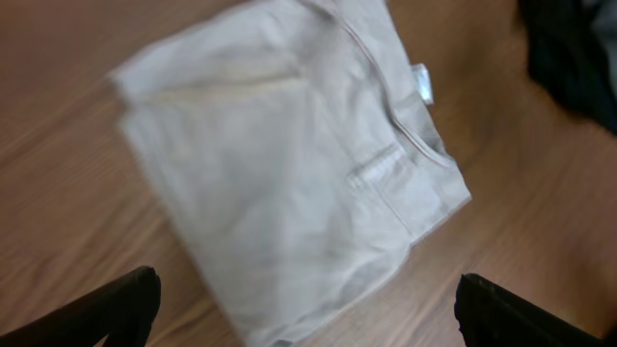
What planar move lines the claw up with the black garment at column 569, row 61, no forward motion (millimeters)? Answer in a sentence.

To line the gripper up with the black garment at column 569, row 61, it should move 293 mm to the right and 33 mm up.

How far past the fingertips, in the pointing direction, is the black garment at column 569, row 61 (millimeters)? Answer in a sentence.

The forward offset of the black garment at column 569, row 61 from the gripper's fingertips along the gripper's pointing direction is 300 mm.

